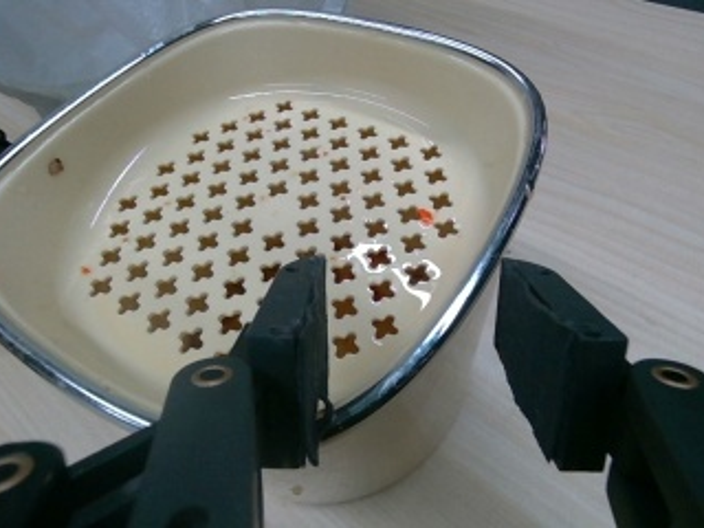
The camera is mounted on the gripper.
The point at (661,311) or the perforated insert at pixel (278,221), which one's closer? perforated insert at pixel (278,221)
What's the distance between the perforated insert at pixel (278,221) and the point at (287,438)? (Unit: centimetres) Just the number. 8.4
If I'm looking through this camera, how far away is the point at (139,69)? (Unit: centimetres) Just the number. 16.8
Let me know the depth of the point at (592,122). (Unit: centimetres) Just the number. 31.3
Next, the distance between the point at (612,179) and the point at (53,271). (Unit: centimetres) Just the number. 28.8
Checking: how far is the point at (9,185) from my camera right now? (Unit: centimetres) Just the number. 12.7
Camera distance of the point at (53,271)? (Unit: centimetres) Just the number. 14.0
